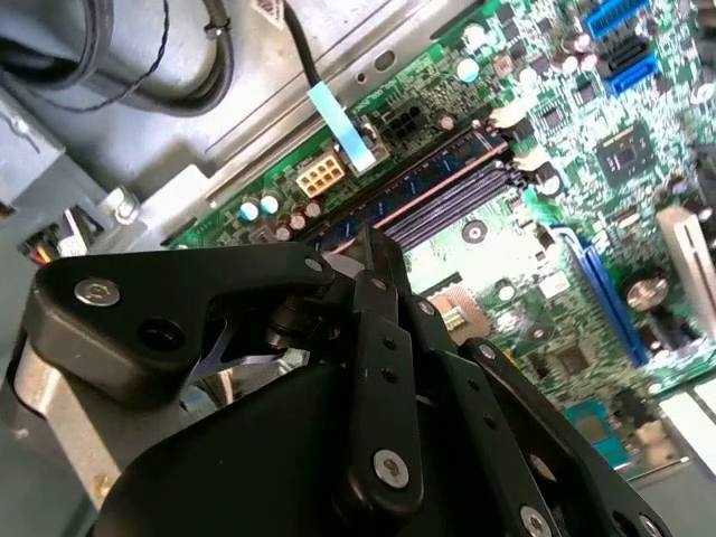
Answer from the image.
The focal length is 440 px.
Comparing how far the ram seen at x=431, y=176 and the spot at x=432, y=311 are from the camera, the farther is the ram seen at x=431, y=176.
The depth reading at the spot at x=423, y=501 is 7 cm.
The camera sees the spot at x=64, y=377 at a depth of 6 cm.
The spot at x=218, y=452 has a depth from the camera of 6 cm.
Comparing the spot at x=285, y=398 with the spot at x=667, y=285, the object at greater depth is the spot at x=667, y=285.
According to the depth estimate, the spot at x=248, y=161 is 20 cm from the camera.
